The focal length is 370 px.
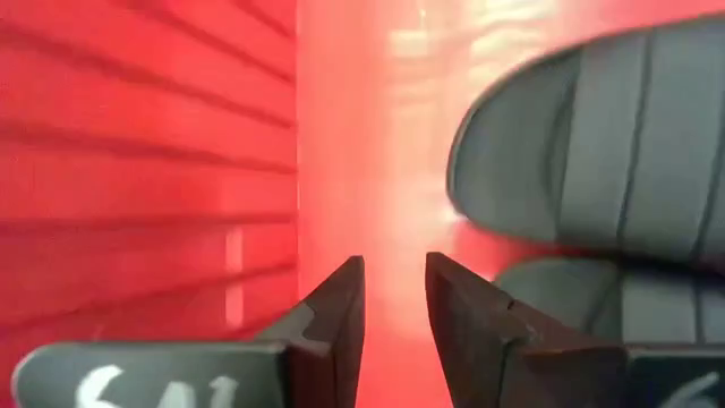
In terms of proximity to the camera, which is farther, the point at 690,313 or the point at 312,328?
the point at 690,313

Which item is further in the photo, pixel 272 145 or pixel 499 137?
pixel 272 145

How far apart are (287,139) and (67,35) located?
4.88 inches

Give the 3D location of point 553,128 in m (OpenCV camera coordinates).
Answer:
(0.087, -0.037, 0.170)

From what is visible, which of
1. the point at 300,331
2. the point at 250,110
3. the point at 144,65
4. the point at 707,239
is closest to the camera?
the point at 300,331

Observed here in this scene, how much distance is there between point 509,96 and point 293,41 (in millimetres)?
149

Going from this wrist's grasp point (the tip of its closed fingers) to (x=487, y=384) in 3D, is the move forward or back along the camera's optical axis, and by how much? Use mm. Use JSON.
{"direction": "back", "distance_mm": 44}

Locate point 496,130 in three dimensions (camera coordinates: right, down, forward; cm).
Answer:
(6.7, -3.9, 18.7)

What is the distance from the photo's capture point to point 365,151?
0.805ft

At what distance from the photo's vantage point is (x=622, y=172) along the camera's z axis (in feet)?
0.458

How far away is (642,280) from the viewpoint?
0.159 metres

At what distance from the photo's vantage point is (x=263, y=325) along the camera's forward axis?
220 mm

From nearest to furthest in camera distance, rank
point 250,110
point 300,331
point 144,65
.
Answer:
point 300,331 → point 144,65 → point 250,110

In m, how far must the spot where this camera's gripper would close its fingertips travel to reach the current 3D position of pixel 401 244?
0.125

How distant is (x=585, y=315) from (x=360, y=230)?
0.455ft

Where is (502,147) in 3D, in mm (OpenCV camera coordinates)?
(69, -30, 185)

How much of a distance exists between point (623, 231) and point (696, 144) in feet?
0.131

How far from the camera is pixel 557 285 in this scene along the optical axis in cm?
15.2

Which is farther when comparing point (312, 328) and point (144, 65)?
point (144, 65)

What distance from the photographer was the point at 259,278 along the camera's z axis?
218 millimetres

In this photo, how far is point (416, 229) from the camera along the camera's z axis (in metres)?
0.229

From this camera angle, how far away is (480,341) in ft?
0.222

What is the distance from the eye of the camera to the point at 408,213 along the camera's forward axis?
0.761ft

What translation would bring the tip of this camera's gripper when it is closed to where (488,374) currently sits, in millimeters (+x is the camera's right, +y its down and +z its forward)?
(12, 10, -45)

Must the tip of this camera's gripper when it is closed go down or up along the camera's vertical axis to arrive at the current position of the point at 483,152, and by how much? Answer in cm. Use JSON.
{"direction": "up", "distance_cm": 4.8}

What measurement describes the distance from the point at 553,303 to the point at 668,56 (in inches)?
4.08
